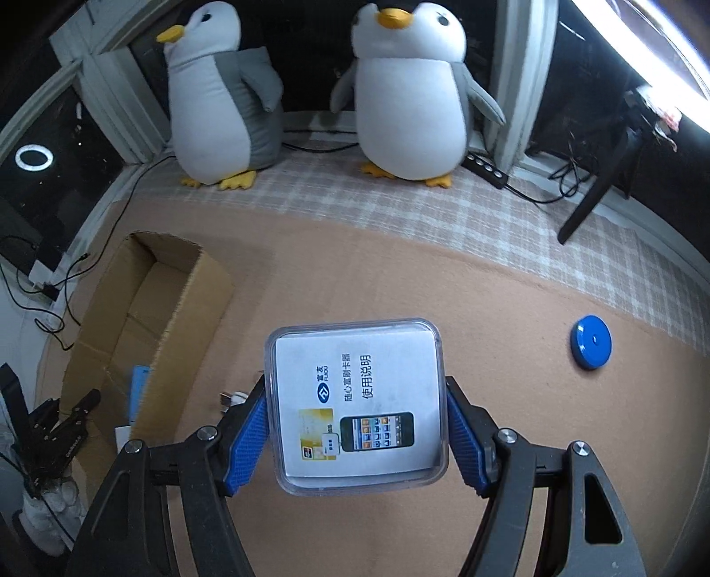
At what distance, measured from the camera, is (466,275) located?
23.3 cm

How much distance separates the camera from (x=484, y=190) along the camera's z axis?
27.5 centimetres

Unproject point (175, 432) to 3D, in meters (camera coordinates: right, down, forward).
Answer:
(-0.175, 0.121, 0.202)

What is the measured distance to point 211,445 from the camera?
0.218 ft

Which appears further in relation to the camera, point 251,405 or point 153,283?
point 153,283

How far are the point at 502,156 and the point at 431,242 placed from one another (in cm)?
16.2

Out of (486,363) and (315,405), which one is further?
(486,363)

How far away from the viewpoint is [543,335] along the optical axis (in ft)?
0.66

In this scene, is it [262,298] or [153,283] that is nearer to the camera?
[262,298]

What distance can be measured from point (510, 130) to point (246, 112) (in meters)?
0.31

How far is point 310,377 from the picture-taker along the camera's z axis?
0.10 m

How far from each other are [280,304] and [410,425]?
0.598 ft

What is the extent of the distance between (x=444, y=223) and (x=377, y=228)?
69 millimetres

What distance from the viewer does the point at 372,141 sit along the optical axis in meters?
0.25

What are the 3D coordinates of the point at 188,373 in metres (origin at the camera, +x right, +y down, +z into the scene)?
(-0.151, 0.060, 0.209)

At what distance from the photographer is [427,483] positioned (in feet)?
0.29

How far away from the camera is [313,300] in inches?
9.53

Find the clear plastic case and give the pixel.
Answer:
[355,406]
